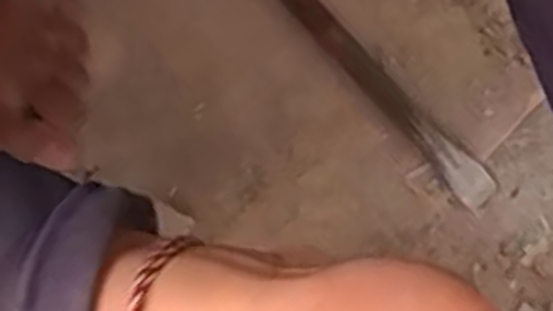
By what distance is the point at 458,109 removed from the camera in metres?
0.53

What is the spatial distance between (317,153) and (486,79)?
106 mm

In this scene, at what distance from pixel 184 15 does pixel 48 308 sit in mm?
342

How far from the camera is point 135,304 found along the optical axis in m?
0.22

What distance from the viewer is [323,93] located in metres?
0.53

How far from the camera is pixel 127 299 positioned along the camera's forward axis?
8.85 inches

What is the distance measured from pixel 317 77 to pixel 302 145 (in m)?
0.04

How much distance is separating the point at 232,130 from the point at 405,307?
1.060 feet

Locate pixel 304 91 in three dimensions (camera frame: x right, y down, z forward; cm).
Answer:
(1.6, -3.6, 52.8)

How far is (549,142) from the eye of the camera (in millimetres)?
515

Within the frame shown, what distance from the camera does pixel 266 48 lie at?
1.759 ft

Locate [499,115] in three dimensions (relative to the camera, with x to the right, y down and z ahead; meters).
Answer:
(0.126, -0.022, 0.522)

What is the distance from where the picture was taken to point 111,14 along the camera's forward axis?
21.53 inches

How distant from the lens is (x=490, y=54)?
53.6 cm

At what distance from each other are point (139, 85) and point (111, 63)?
0.02m

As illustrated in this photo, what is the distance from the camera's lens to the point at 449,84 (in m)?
0.53

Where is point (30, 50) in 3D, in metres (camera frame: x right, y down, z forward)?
(-0.134, -0.058, 0.514)
